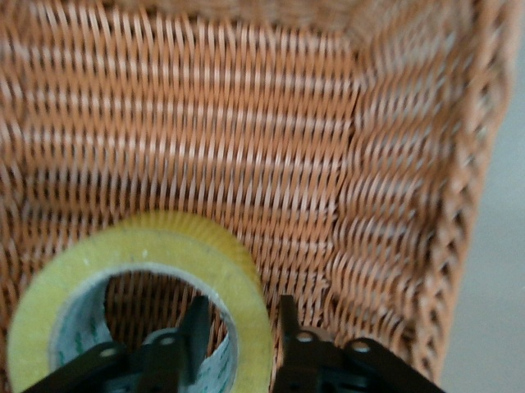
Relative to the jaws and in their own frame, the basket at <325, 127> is 1.7 inches to the right, 3.8 inches up and 0.8 inches forward.
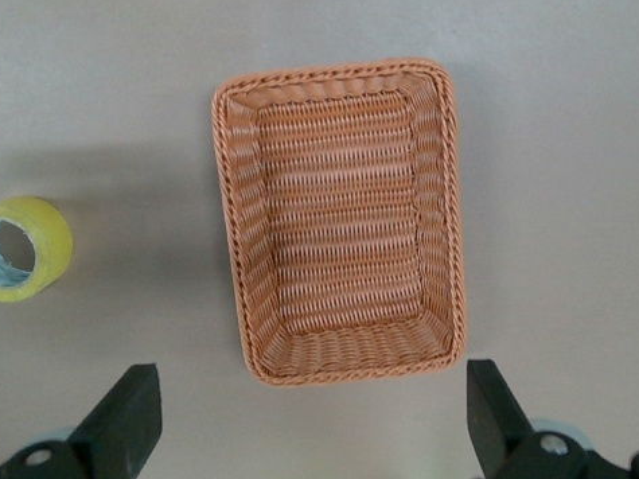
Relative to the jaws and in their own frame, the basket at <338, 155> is 0.1 inches to the right, 1.5 inches up and 17.2 inches forward.
